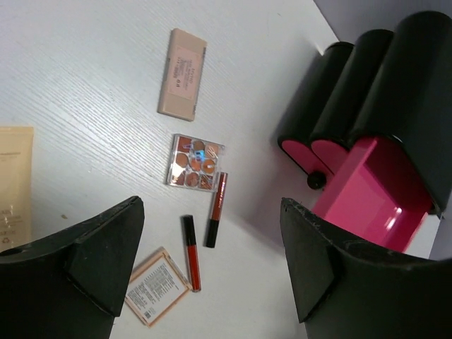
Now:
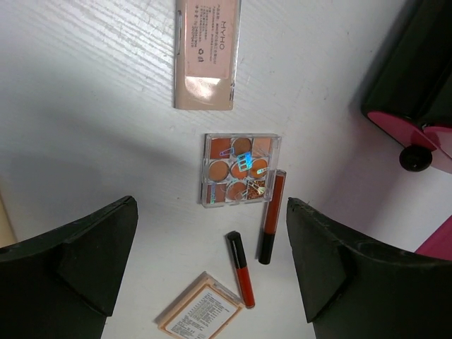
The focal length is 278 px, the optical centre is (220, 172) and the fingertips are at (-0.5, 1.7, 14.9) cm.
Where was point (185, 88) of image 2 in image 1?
[166, 100]
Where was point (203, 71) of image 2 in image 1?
[178, 92]
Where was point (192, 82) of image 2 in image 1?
[171, 97]
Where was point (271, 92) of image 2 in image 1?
[219, 118]
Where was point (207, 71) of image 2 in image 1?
[180, 93]
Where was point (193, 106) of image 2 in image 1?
[170, 113]
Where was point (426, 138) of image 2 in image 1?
[323, 166]
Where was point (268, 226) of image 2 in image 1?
[214, 213]
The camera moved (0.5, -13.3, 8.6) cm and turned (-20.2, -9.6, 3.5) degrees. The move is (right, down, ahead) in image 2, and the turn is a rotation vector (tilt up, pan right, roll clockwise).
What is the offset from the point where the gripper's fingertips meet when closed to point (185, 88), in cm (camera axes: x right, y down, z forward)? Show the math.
In image 1: (166, 100)
Lens distortion: small
Without the rotation = (166, 100) rotated by (20.2, 9.6, -3.5) degrees = (200, -15)
Parallax in y = -15 - 88 = -103 px
Pixels from centre = -15 - 172 = -187 px
Depth = (focal length * move down - pixels from centre * move ahead) / parallax = (278 * (-13.3) - (-187) * 8.6) / (-103) = (-3697.4 - (-1608.2)) / (-103) = -2089.2 / (-103) = 20.3 cm
Right of the camera = (x - centre x) * depth / focal length = (185 - 220) * 20.3 / 278 = -2.6 cm
Down from the camera = (y - centre y) * depth / focal length = (88 - 172) * 20.3 / 278 = -6.1 cm
From the fingertips = (right, down, depth) - fingertips = (-2.6, -6.1, 20.3) - (-0.5, 1.7, 14.9) = (-2.1, -7.8, 5.4) cm
Would closing now pinch that exact spot? no
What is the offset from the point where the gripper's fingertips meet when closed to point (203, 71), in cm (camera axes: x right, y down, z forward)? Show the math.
In image 1: (178, 92)
Lens distortion: small
Without the rotation = (178, 92) rotated by (20.2, 9.6, -3.5) degrees = (213, -28)
Parallax in y = -28 - 71 = -99 px
Pixels from centre = -28 - 172 = -200 px
Depth = (focal length * move down - pixels from centre * move ahead) / parallax = (278 * (-13.3) - (-200) * 8.6) / (-99) = (-3697.4 - (-1720)) / (-99) = -1977.4 / (-99) = 20.0 cm
Right of the camera = (x - centre x) * depth / focal length = (203 - 220) * 20.0 / 278 = -1.2 cm
Down from the camera = (y - centre y) * depth / focal length = (71 - 172) * 20.0 / 278 = -7.3 cm
From the fingertips = (right, down, depth) - fingertips = (-1.2, -7.3, 20.0) - (-0.5, 1.7, 14.9) = (-0.7, -9.0, 5.1) cm
Would closing now pinch that exact spot? no
